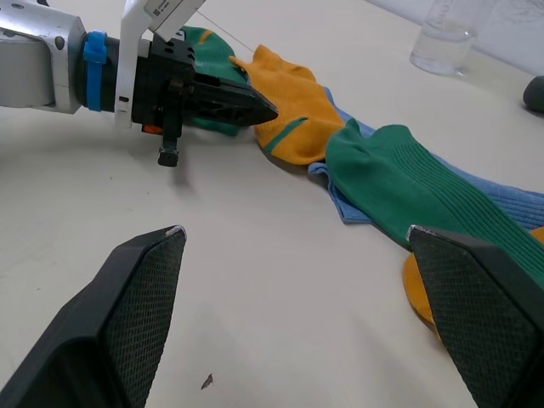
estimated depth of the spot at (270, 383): 14.6 centimeters
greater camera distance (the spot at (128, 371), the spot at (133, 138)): the spot at (133, 138)
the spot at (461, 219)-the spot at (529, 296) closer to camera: the spot at (529, 296)
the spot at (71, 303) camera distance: 6.2 centimeters
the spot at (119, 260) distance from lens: 7.1 centimeters
